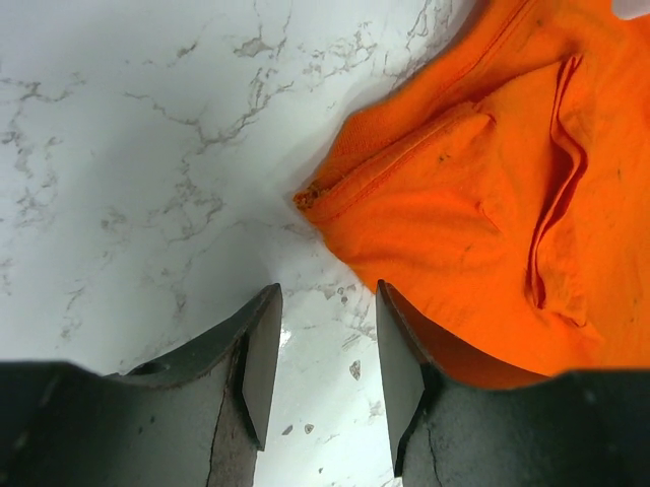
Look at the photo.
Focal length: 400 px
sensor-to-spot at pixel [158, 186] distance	12.0 cm
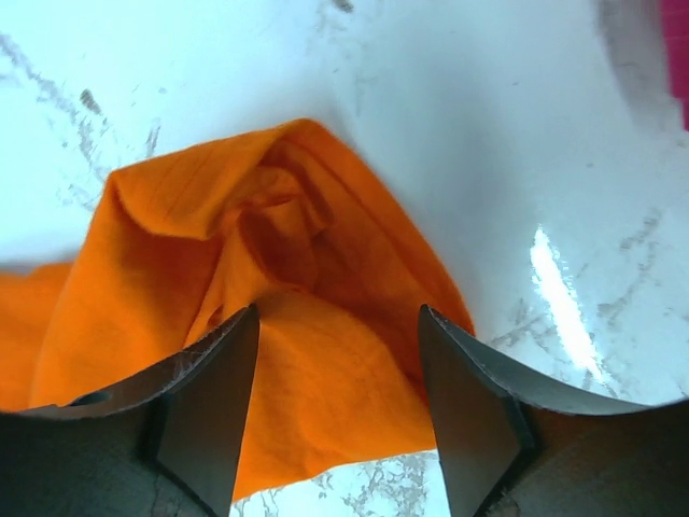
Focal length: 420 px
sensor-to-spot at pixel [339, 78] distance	16.4 cm
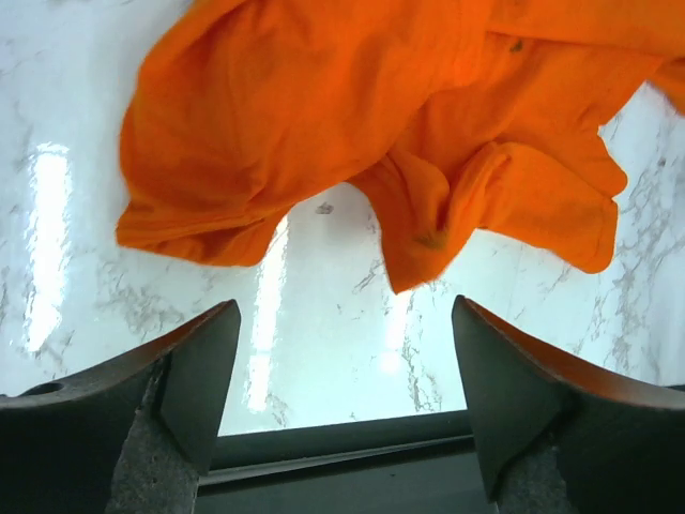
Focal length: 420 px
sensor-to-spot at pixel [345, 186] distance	24.9 cm
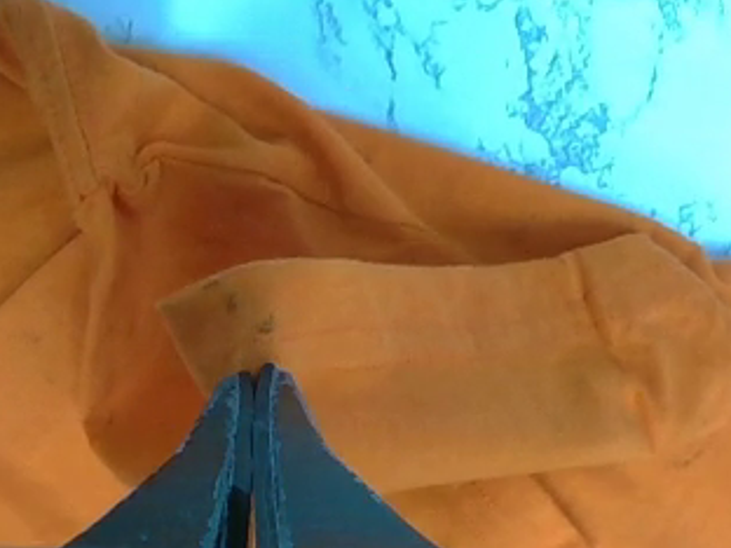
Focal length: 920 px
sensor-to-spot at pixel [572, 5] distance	25.0 cm
